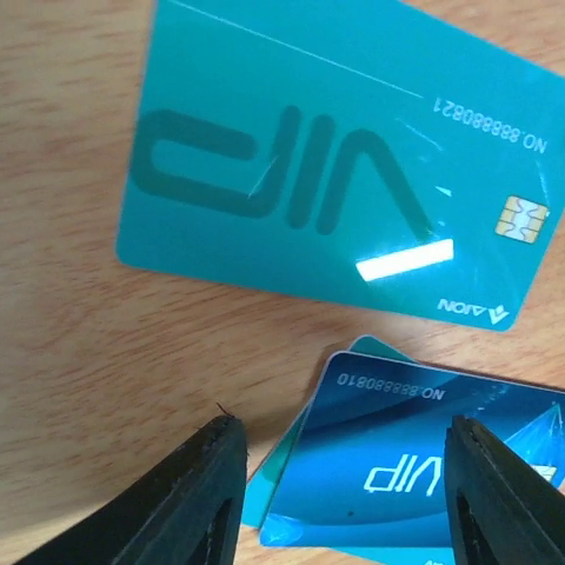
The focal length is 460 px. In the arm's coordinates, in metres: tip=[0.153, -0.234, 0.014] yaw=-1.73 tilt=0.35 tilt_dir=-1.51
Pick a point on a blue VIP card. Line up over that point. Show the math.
Blue VIP card: at (360, 483)
Where the gripper would land: (334, 419)
Offset right in the picture ≈ 0.007 m
Offset up in the picture ≈ -0.020 m
Picture right, in the arm's axes = (cos(yaw), sin(yaw)) = (cos(-1.73), sin(-1.73)) = (-0.159, -0.987)
Picture up, in the arm's axes = (-sin(yaw), cos(yaw)) = (0.987, -0.159)
Move = offset right × picture right + offset up × picture up = 0.007 × (-0.159, -0.987) + (-0.020) × (0.987, -0.159) = (-0.021, -0.004) m
Target = tip + move = (0.153, -0.234) + (-0.021, -0.004) = (0.132, -0.238) m
Length of the move = √((-0.021)² + (-0.004)²) = 0.021 m
Already lined up (within 0.02 m)? 0.021 ≥ 0.02, so no
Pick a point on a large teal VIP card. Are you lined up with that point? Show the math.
Large teal VIP card: at (350, 152)
Where the gripper would land: (334, 419)
Offset right in the picture ≈ 0.003 m
Offset up in the picture ≈ 0.057 m
Picture right, in the arm's axes = (cos(yaw), sin(yaw)) = (cos(-1.73), sin(-1.73)) = (-0.159, -0.987)
Picture up, in the arm's axes = (-sin(yaw), cos(yaw)) = (0.987, -0.159)
Move = offset right × picture right + offset up × picture up = 0.003 × (-0.159, -0.987) + 0.057 × (0.987, -0.159) = (0.056, -0.012) m
Target = tip + move = (0.153, -0.234) + (0.056, -0.012) = (0.209, -0.246) m
Length of the move = √(0.056² + (-0.012)²) = 0.057 m
Lined up (within 0.02 m)? 0.057 ≥ 0.02, so no
